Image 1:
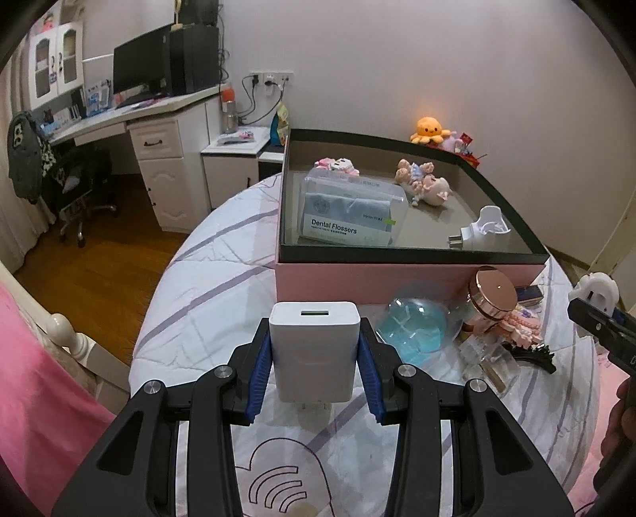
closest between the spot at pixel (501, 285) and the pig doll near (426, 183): spot at pixel (501, 285)
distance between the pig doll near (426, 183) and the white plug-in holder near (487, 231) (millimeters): 103
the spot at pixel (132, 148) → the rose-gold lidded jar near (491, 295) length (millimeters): 2182
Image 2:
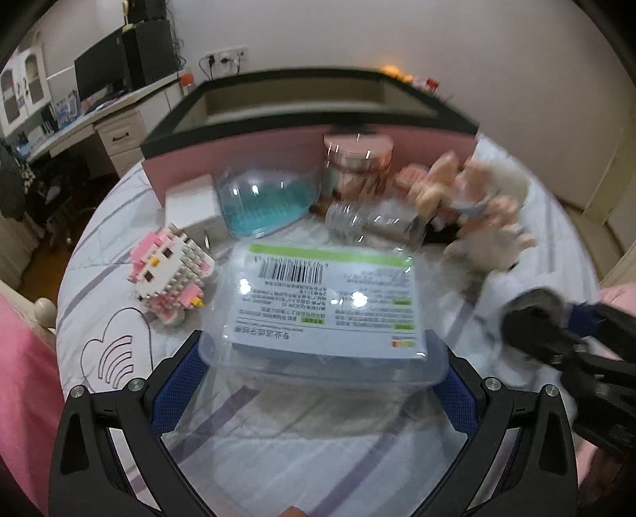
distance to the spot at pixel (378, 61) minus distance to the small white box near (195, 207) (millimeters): 810
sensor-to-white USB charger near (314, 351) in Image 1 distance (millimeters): 102
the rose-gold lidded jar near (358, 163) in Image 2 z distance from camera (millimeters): 130
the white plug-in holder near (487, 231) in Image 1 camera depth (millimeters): 208
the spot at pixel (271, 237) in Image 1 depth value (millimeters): 227
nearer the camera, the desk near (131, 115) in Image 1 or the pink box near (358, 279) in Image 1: pink box
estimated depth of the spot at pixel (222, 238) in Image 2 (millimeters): 147
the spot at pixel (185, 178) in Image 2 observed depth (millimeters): 159
